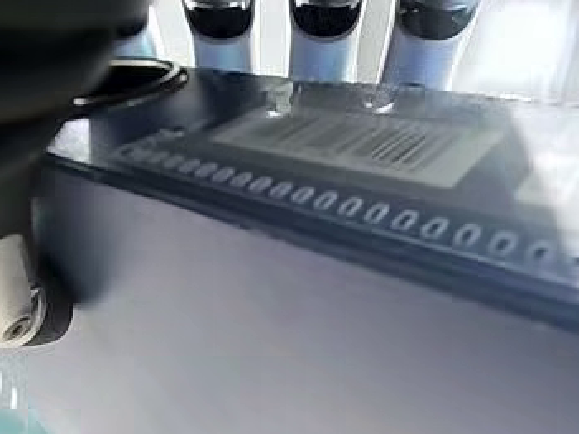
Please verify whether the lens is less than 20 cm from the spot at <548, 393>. yes
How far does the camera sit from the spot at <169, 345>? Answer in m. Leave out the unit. 0.111
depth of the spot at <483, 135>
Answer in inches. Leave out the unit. 4.4
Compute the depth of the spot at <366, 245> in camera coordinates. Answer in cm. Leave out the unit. 8.4
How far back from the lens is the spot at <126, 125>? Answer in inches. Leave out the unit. 4.1
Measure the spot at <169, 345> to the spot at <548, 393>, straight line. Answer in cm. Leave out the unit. 7.1
